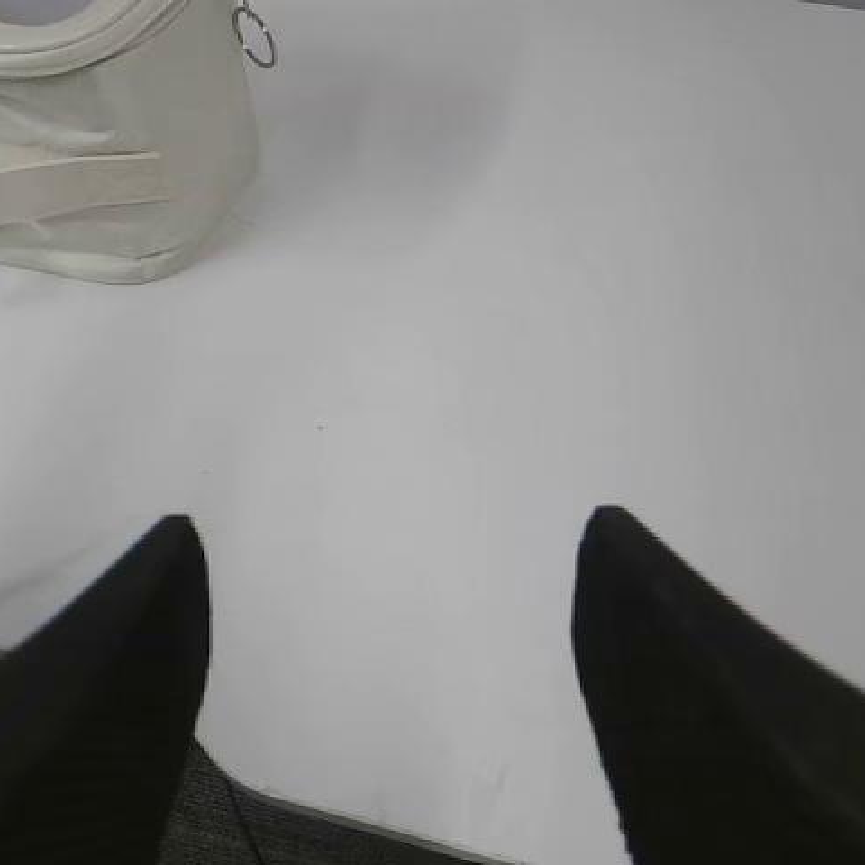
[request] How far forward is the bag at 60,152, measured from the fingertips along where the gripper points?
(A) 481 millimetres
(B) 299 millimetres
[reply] (B) 299 millimetres
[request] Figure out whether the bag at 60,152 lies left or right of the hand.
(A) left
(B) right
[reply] (A) left
